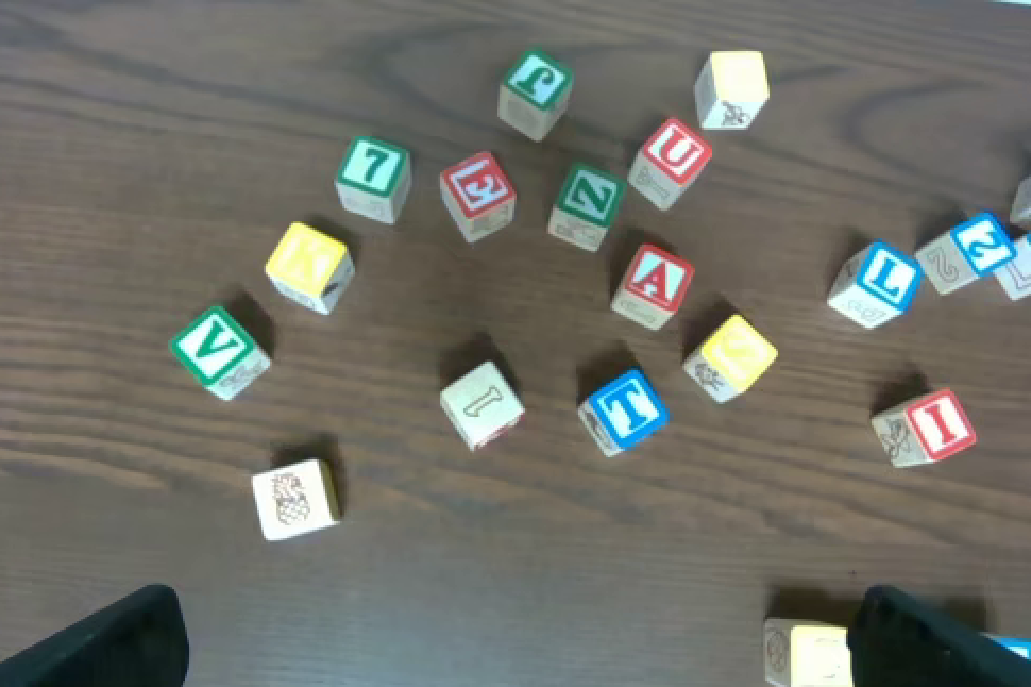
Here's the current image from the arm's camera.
Input: If you subtract the horizontal image position of the yellow block @ (307, 256) from that of the red-edged block @ (666, 169), measured from the left edge, is the result positive?
Output: Yes
Input: Imagine showing someone this image flipped left-to-right; which object would they see farther right, the yellow block @ (307, 256) or the red-edged block @ (666, 169)?
Output: The yellow block
